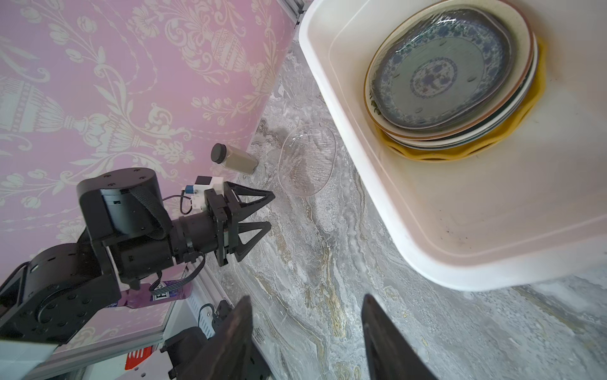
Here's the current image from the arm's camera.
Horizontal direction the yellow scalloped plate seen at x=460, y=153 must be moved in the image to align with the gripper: left.
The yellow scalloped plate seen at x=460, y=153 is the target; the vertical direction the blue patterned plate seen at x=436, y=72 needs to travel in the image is down.
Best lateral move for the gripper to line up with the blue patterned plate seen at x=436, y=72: right.
